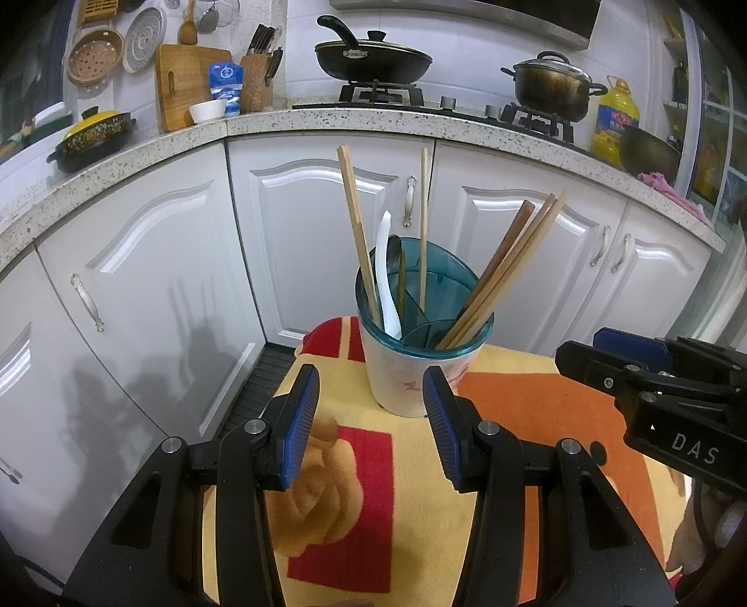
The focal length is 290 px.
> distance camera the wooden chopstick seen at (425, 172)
25 centimeters
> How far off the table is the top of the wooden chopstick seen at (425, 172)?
22 centimeters
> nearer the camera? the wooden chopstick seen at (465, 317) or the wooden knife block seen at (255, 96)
The wooden chopstick
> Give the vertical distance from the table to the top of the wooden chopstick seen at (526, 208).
21 centimeters
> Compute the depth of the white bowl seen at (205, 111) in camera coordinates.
54 centimeters
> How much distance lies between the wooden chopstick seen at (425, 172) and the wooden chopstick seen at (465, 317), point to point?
14 centimeters
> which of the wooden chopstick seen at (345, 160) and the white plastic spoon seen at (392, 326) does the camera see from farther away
The white plastic spoon
